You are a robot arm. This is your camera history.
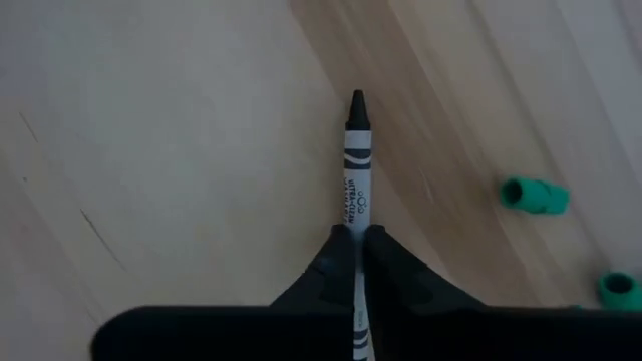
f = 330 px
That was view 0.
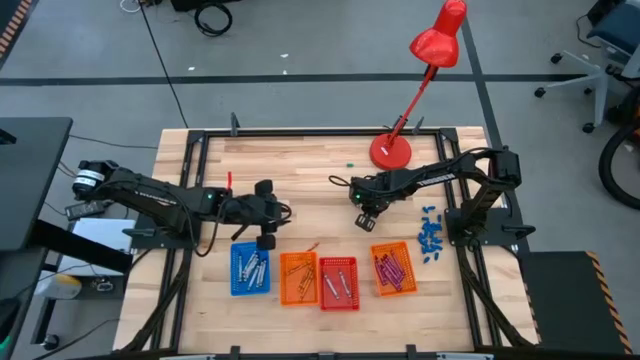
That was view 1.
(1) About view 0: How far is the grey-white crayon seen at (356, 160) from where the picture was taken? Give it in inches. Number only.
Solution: 3.9
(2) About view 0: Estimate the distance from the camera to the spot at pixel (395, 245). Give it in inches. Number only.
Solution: 3.4
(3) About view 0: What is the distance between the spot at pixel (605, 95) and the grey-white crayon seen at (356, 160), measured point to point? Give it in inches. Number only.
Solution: 3.2
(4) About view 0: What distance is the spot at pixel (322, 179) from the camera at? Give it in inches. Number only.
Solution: 4.3
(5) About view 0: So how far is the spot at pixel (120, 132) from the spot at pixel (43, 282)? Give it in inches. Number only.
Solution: 2.5
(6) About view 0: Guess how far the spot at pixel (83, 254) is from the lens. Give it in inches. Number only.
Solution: 4.5
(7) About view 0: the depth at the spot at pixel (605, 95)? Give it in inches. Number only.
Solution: 4.0
